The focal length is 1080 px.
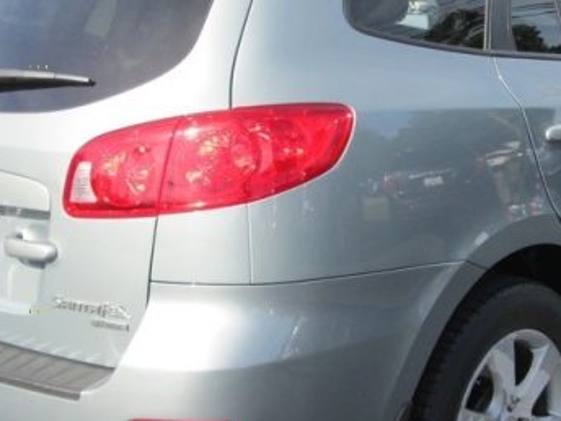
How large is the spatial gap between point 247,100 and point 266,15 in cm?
21

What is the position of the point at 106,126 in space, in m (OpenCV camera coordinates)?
(-0.37, -0.18, 2.34)

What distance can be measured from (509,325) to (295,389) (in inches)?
28.0

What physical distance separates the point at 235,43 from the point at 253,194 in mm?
335

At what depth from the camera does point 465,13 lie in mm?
2806

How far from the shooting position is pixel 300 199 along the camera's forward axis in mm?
2269

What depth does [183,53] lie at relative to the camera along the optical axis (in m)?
2.34

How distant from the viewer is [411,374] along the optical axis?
2.46 metres

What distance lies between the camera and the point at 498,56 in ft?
9.19

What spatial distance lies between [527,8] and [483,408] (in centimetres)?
111

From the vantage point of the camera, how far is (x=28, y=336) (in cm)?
250

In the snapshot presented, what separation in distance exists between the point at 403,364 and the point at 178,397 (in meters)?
0.53

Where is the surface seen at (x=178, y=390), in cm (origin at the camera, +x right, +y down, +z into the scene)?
(-21, 37, 222)

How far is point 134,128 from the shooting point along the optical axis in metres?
2.30

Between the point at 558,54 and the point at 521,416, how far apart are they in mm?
1013

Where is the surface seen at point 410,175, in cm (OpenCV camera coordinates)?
(29, -8, 243)

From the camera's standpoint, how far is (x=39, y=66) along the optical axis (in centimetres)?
256

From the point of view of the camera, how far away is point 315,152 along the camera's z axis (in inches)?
90.5
